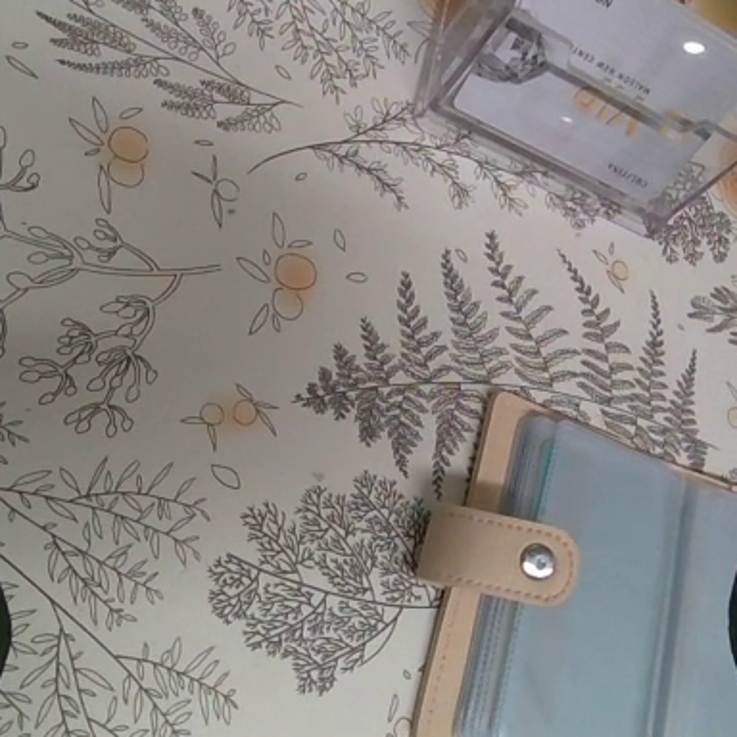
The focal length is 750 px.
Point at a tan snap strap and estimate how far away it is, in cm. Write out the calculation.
Position in the image: (484, 551)
Edges: (424, 539), (573, 574)
Size in the image = sqrt((573 - 424)^2 + (574 - 539)^2) = 153 px
Real size ≈ 4.3 cm
Distance = focal length * real size / size in the image = 750 * 4.3 / 153 = 21.1 cm
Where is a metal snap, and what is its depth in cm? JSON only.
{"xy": [534, 557], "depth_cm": 20.8}
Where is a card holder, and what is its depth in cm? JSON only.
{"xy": [590, 666], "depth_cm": 22.3}
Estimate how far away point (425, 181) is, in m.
0.243
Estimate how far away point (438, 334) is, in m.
0.233
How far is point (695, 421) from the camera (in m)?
0.272
